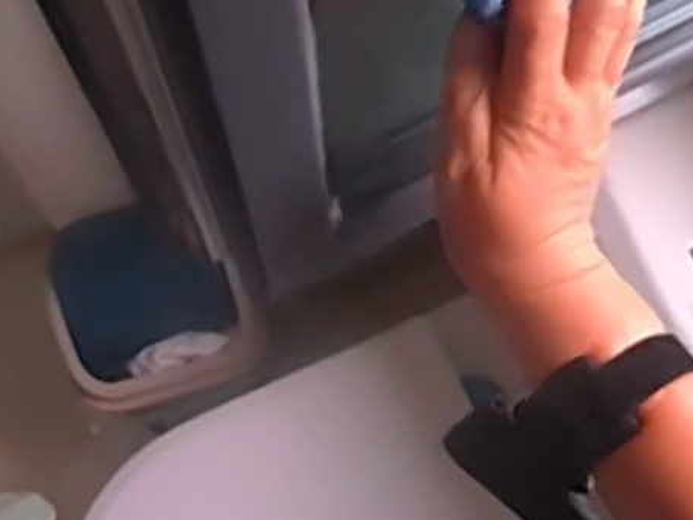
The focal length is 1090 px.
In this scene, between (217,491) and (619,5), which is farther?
(217,491)

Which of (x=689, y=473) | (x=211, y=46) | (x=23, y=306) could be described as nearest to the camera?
(x=211, y=46)

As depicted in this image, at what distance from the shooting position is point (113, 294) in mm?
1194

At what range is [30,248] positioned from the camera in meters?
1.505

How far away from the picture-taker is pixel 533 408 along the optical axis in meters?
0.446

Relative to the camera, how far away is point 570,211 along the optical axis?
0.420 metres

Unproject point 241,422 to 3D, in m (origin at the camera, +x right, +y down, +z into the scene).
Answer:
(-0.099, 0.154, 1.039)

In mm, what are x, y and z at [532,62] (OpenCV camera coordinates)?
(66, -70, 380)

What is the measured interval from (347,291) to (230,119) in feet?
2.752

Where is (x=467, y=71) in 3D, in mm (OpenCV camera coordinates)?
(44, -68, 389)

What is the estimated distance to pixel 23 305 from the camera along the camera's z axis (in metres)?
1.504

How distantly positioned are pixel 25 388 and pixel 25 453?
0.086 meters

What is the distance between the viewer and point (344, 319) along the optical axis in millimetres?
1196

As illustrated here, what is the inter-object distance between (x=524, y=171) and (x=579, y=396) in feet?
0.342

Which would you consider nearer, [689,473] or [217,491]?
[689,473]

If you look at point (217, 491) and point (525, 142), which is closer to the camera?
point (525, 142)

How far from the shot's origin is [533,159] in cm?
39.6

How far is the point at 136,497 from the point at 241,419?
0.120 m

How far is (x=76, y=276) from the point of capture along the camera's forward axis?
120.3 cm

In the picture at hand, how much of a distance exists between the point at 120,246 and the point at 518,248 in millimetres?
840

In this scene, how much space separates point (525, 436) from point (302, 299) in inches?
29.77

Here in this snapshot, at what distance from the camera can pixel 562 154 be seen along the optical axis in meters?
0.403

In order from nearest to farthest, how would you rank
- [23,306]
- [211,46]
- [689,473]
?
[211,46]
[689,473]
[23,306]
